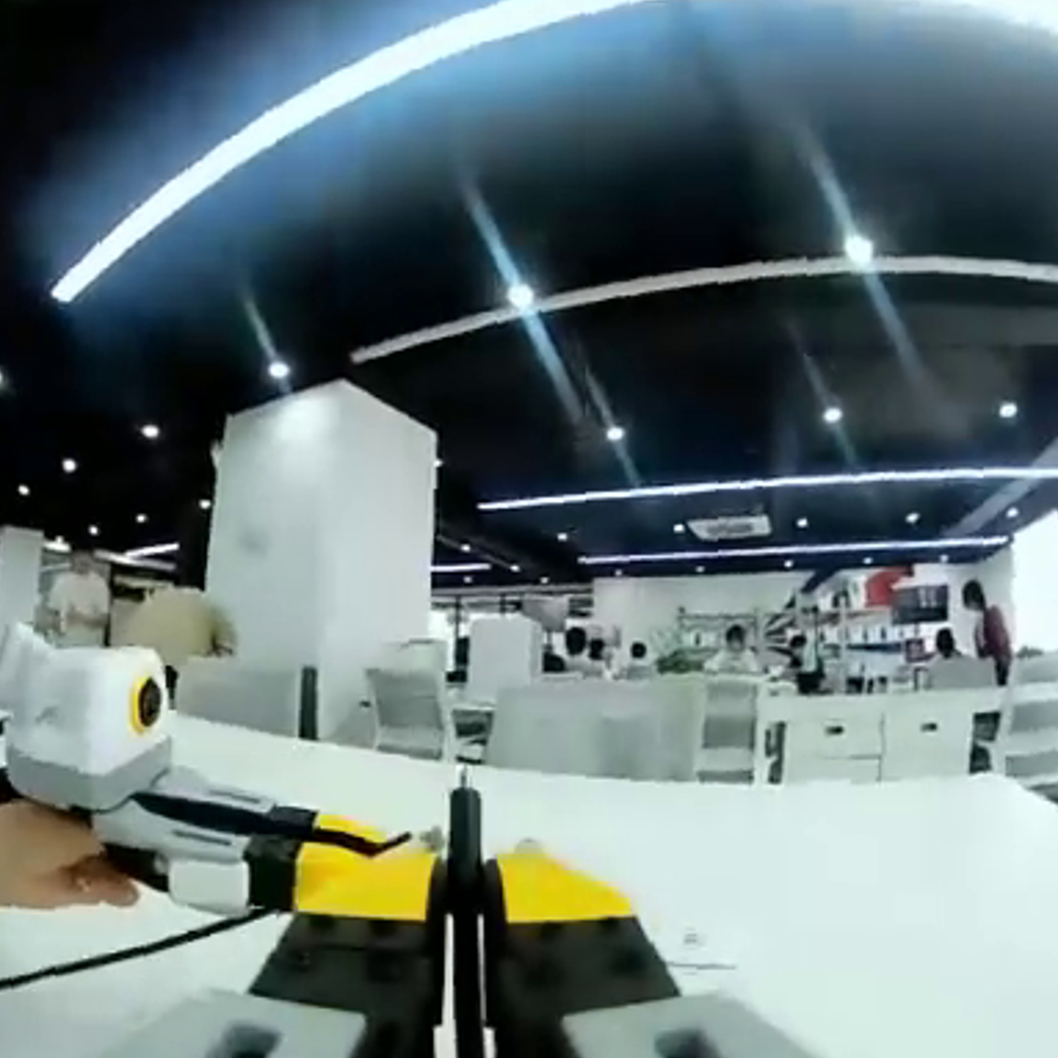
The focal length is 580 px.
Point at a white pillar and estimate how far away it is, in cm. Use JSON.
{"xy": [321, 540], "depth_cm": 306.0}
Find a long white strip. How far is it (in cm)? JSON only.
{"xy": [363, 78], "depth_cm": 120.4}
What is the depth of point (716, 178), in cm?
195.6
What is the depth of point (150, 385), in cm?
378.0
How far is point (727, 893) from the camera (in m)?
0.416
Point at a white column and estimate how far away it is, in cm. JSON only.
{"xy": [20, 600], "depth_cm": 616.9}
